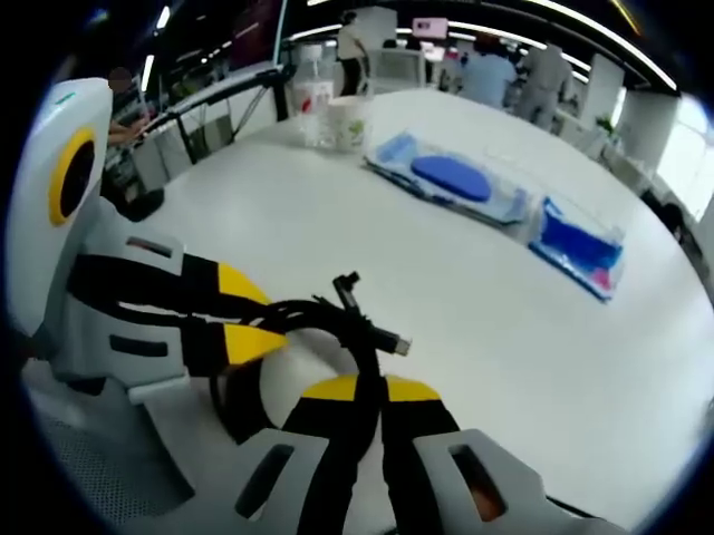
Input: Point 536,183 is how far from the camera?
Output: 30.4 cm.
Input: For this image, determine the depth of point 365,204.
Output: 24.8 cm.
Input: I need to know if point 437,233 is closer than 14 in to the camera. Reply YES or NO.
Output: YES.
